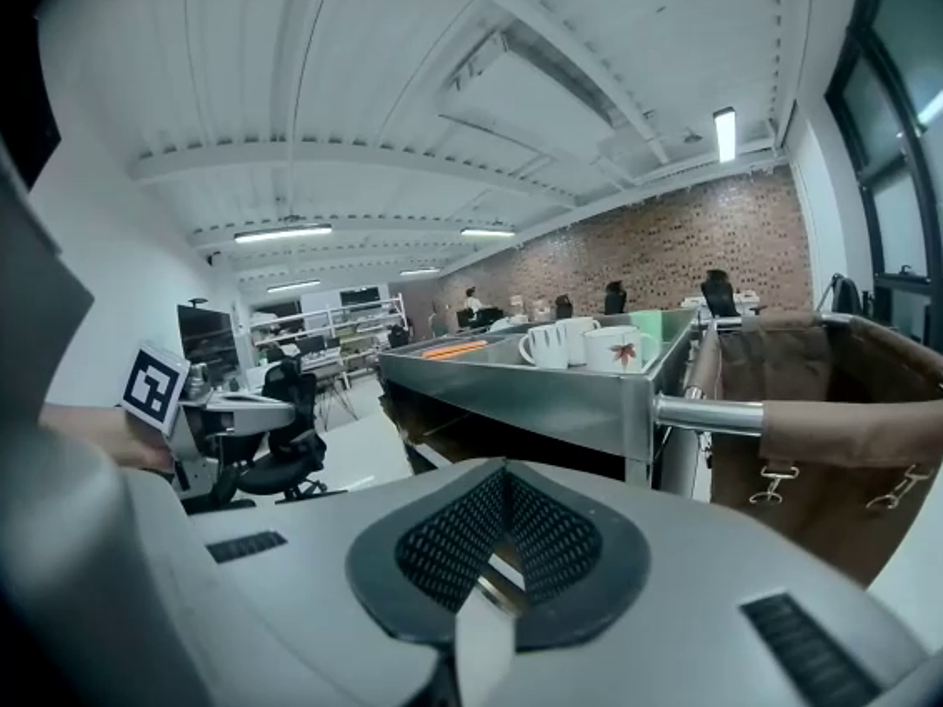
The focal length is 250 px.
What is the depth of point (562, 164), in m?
3.024
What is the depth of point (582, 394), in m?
0.222
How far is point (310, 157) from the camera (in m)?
1.590
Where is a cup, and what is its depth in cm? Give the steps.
Pixel: (545, 339)
Edges: (518, 345), (567, 345)
Size in the image = 567 − 518 = 49 px
Actual size ≈ 10.6 cm
Distance = focal length × actual size / size in the image = 250 × 10.6 / 49 = 54.1 cm
